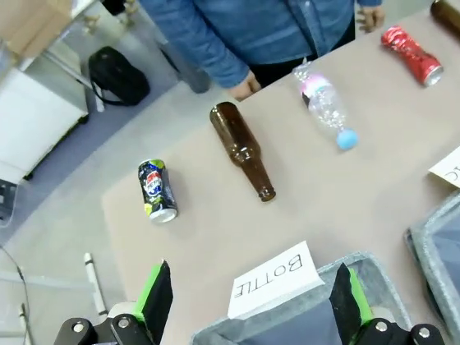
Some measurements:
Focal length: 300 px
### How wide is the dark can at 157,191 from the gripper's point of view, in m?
I'd say 0.052 metres.

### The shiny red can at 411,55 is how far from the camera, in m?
Maybe 0.411 metres.

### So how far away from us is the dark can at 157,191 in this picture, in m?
0.521 metres.

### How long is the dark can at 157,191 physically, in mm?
It measures roughly 121 millimetres.

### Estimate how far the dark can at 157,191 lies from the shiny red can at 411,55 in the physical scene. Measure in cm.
Around 51.8 centimetres, point to point.

